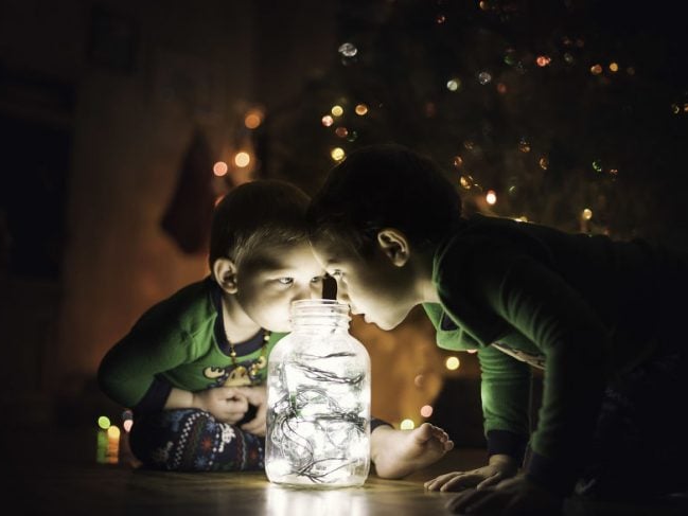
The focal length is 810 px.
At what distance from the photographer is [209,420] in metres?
1.36

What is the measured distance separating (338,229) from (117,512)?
1.52 ft

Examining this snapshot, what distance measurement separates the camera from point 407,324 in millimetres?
2139

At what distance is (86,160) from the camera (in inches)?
145

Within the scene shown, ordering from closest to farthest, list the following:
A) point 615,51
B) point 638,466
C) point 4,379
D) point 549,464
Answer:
1. point 549,464
2. point 638,466
3. point 615,51
4. point 4,379

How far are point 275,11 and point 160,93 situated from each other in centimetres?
90

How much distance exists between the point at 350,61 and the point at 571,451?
56.8 inches

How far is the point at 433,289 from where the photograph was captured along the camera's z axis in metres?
1.14

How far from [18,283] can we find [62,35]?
114cm

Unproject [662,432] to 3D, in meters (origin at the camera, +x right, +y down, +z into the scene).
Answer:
(0.42, 0.23, 1.08)

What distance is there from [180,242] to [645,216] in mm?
2585

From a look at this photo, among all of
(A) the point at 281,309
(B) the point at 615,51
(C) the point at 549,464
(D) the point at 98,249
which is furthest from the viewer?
(D) the point at 98,249

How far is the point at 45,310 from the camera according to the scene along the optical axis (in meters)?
3.35

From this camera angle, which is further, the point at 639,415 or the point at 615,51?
the point at 615,51

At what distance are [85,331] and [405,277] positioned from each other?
9.38 feet

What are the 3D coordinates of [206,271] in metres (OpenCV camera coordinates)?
(-0.73, 0.07, 4.30)

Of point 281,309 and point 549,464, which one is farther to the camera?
point 281,309

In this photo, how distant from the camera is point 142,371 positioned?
1.35 m

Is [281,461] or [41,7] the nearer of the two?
[281,461]

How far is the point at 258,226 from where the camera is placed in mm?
1311

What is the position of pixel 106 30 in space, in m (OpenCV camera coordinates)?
(-1.11, -1.06, 3.75)

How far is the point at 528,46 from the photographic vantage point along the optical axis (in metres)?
1.91

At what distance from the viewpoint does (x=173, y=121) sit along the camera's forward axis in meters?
4.08
